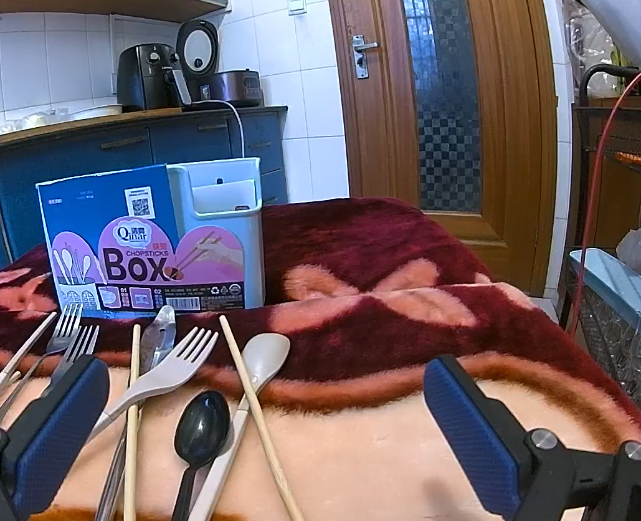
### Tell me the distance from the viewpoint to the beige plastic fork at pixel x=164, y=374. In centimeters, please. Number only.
19

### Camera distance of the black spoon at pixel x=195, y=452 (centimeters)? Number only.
14

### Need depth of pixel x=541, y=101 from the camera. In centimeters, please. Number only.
118

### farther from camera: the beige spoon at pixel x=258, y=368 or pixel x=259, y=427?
beige spoon at pixel x=258, y=368

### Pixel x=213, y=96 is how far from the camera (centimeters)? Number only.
139

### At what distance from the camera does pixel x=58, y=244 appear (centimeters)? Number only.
26

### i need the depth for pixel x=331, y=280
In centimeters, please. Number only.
35

